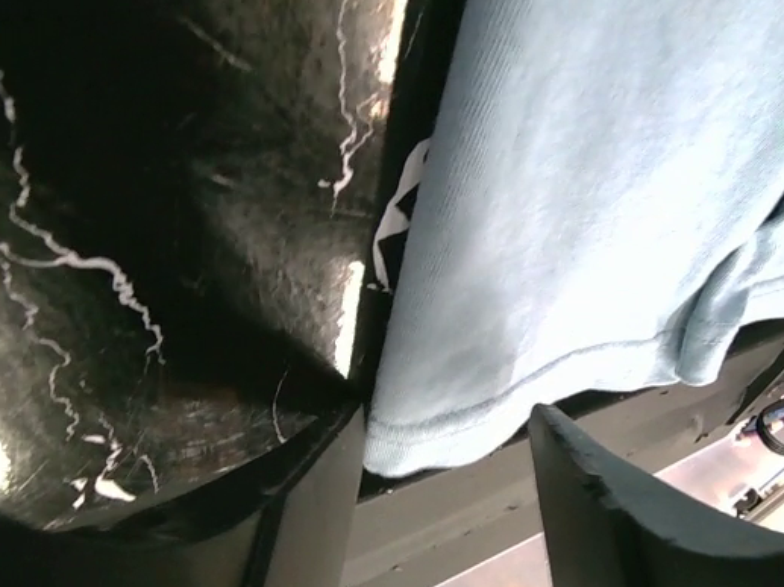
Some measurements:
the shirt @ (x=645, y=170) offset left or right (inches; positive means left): -1.8
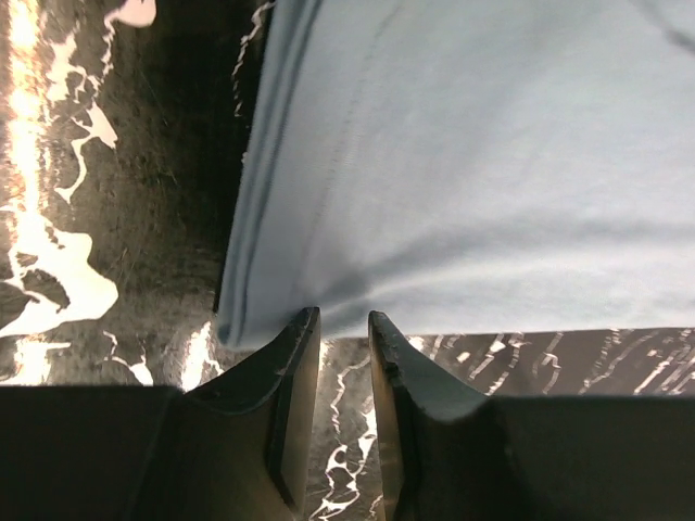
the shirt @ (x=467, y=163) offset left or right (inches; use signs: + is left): -1.7
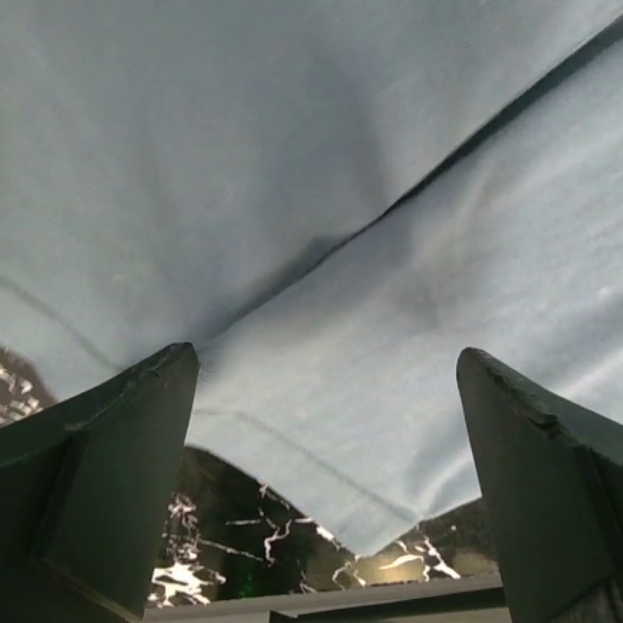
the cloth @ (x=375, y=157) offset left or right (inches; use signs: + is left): -0.5
